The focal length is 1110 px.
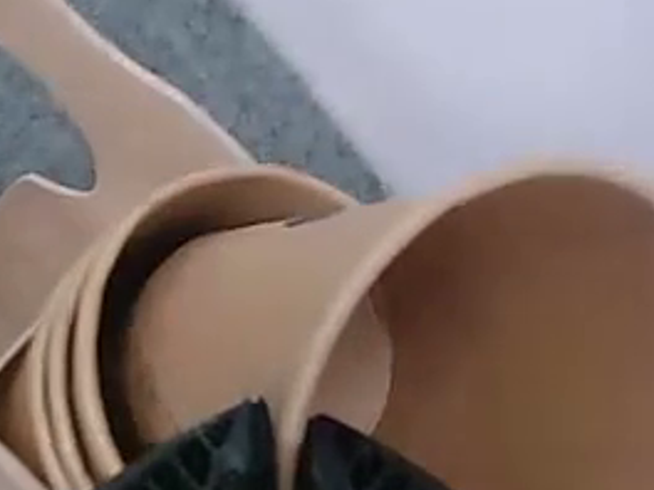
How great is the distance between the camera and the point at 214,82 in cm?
44.1

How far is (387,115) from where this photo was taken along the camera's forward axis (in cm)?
46.1

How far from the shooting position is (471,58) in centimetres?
42.3

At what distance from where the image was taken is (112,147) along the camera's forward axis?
242 mm

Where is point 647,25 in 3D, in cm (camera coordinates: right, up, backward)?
(10.9, 7.4, -37.5)

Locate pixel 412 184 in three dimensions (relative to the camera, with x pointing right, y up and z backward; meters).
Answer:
(0.036, 0.026, -0.473)

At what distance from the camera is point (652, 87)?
1.274 ft

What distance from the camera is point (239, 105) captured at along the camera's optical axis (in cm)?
44.2

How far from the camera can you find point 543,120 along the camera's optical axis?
42.2 cm

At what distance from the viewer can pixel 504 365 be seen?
204 mm

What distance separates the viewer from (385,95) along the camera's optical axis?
17.94 inches
